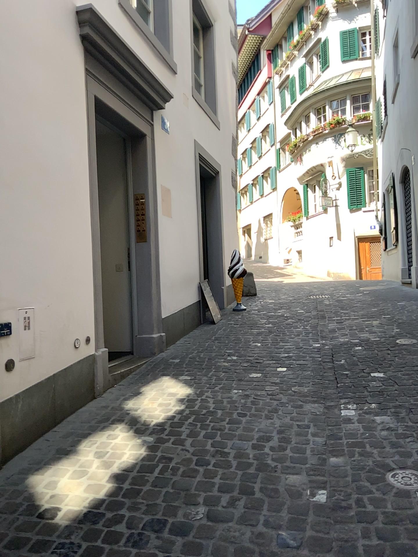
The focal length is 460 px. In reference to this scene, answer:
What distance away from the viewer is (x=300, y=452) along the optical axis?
8.22 feet

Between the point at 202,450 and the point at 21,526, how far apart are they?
0.97 meters

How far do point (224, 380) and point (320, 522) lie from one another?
6.10 feet

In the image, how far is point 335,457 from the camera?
244cm

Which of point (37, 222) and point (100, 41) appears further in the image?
point (100, 41)

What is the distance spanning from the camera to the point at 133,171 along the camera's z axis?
494 centimetres

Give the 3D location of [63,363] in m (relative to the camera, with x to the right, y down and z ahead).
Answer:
(-1.00, 0.59, 3.15)

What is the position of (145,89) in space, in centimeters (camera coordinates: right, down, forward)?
(-64, -188, 464)

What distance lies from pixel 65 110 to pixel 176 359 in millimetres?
2427

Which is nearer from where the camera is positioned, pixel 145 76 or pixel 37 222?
pixel 37 222

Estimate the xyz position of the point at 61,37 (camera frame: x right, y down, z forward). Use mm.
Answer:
(-1041, -1679, 3244)

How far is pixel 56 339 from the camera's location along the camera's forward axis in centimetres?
309

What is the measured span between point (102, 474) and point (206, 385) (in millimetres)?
1414

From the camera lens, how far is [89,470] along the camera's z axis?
240 cm

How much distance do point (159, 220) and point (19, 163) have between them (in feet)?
7.54

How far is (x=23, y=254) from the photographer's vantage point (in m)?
2.76

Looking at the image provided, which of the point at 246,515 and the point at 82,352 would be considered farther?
the point at 82,352

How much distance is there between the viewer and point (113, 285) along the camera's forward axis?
4973 millimetres

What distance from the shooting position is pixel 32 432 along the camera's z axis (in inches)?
109

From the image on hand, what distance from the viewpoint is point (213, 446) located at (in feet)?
8.56

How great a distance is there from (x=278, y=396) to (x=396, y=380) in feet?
2.94

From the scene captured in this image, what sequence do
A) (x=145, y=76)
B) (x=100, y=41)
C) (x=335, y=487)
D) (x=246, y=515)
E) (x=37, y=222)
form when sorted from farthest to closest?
(x=145, y=76) → (x=100, y=41) → (x=37, y=222) → (x=335, y=487) → (x=246, y=515)

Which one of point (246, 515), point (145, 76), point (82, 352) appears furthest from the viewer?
point (145, 76)
